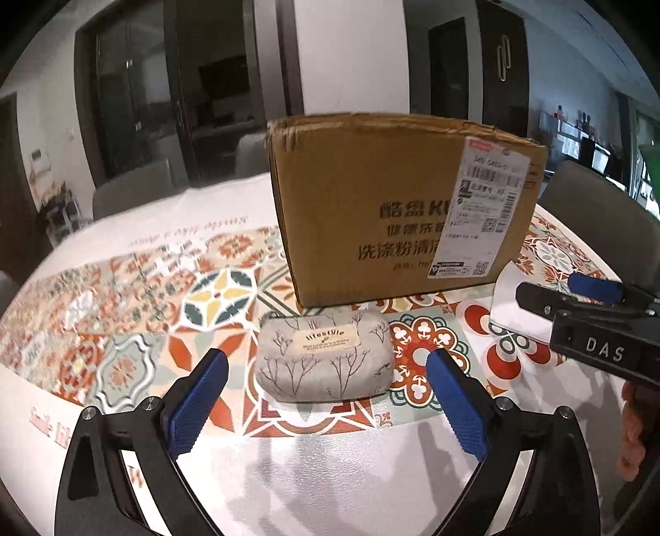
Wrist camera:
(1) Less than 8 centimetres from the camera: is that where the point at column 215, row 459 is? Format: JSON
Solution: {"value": false}
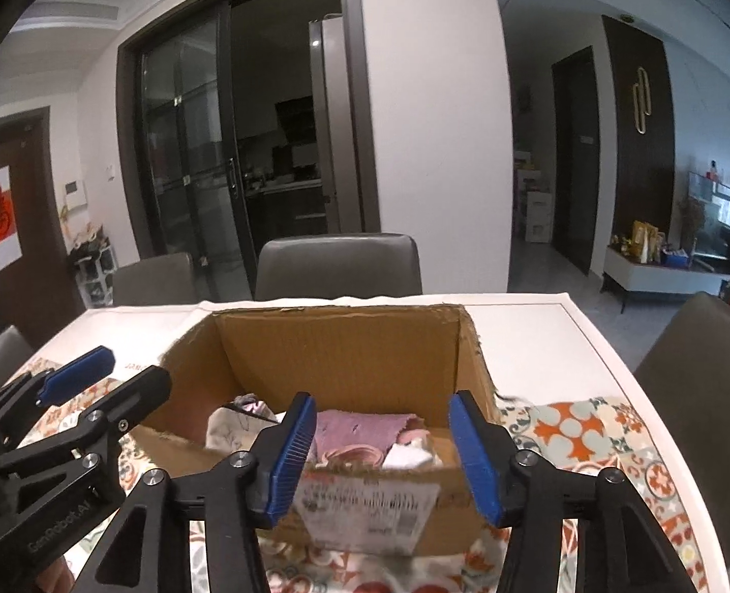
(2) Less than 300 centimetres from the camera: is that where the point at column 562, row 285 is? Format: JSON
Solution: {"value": true}
